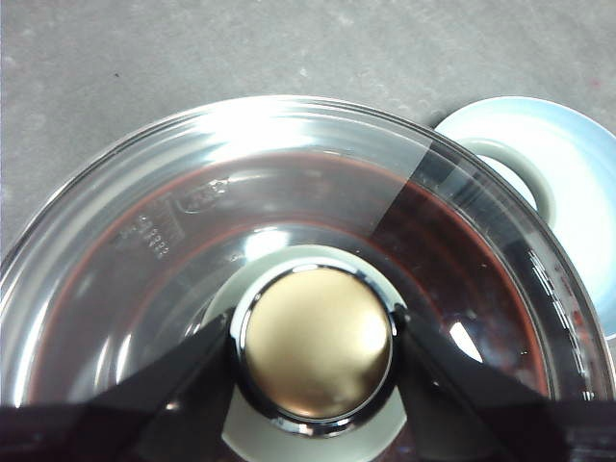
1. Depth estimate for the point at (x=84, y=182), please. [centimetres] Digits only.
18.0
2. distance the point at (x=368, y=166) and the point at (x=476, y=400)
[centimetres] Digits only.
13.4
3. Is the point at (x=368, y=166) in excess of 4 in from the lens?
yes
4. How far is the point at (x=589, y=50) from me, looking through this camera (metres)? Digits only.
0.423
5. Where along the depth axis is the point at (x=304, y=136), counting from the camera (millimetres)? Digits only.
197
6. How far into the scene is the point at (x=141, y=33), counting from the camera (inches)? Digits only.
15.3
